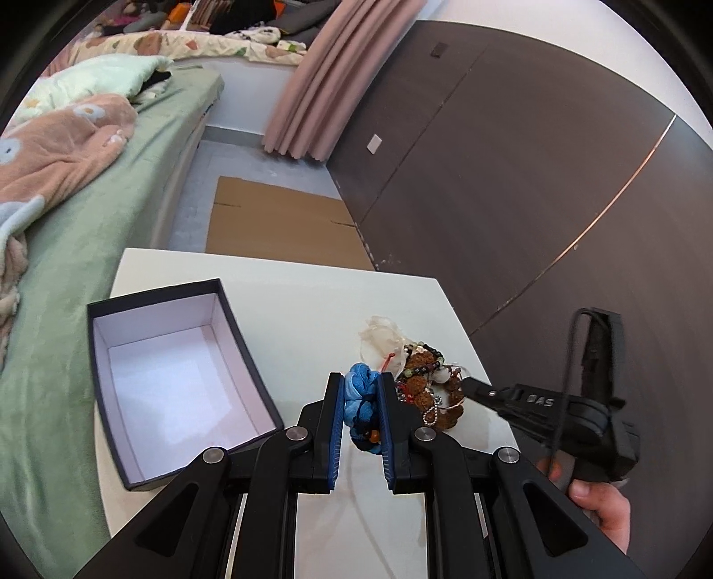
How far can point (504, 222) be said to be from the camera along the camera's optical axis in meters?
0.67

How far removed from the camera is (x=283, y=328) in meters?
0.25

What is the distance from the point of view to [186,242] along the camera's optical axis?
2.526 feet

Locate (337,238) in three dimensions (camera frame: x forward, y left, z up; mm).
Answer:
(1165, 95, 310)

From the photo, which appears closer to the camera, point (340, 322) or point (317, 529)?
point (317, 529)

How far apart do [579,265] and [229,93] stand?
5.631 ft

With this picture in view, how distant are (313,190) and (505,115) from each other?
3.330 feet

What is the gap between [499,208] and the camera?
0.68 meters

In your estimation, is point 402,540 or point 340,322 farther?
point 340,322

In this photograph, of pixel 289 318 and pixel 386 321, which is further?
pixel 386 321

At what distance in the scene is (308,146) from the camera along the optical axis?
4.585 feet

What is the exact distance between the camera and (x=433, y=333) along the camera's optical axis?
35.4 centimetres

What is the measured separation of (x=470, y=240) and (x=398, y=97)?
875 millimetres

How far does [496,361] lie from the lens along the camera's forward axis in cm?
68.6

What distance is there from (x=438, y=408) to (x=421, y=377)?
0.04 metres

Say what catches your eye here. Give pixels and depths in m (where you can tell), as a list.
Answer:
- white table [285,303]: 0.271 m
- dark panel wall [513,178]: 0.632 m
- blue braided cord bracelet [362,403]

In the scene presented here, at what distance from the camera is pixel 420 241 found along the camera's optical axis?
0.94 metres

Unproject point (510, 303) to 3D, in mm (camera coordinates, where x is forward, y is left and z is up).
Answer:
(661, -407, 17)
